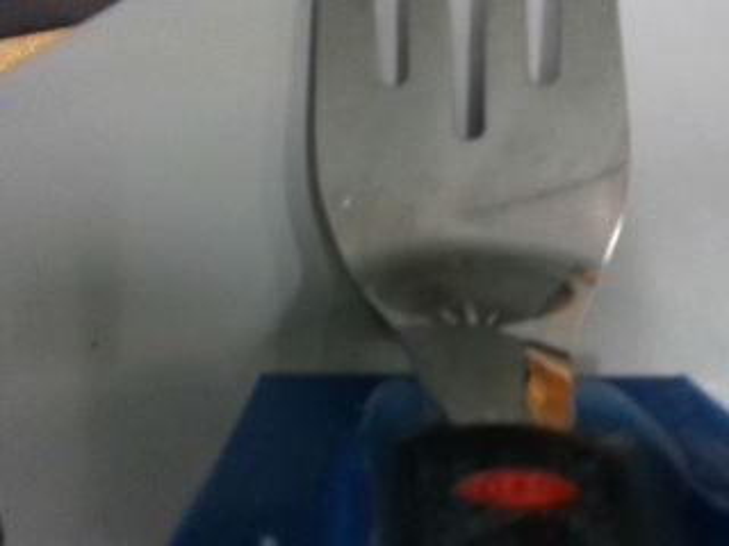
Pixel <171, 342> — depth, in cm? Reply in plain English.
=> Measured from the camera, pixel <171, 342> is 9.5 cm away.
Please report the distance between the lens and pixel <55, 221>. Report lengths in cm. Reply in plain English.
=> Relative to the camera, pixel <55, 221> sits at a depth of 9.8 cm.
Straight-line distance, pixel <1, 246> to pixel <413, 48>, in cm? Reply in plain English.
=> Between pixel <1, 246> and pixel <413, 48>, the distance is 6.4 cm.
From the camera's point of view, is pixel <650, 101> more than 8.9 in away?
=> no
